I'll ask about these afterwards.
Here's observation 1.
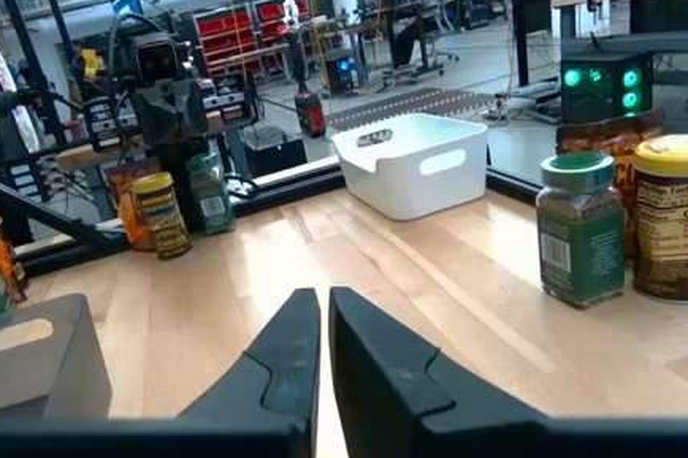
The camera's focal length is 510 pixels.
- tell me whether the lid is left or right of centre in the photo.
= right
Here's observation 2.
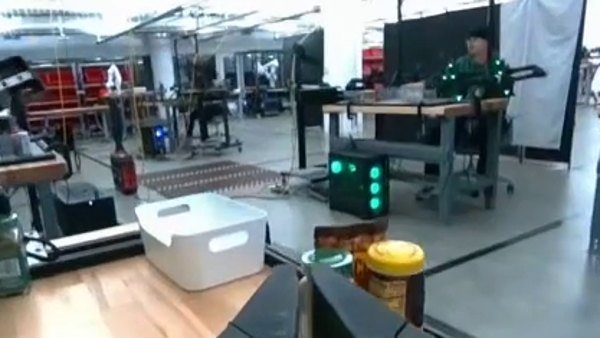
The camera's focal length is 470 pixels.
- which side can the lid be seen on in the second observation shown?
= right
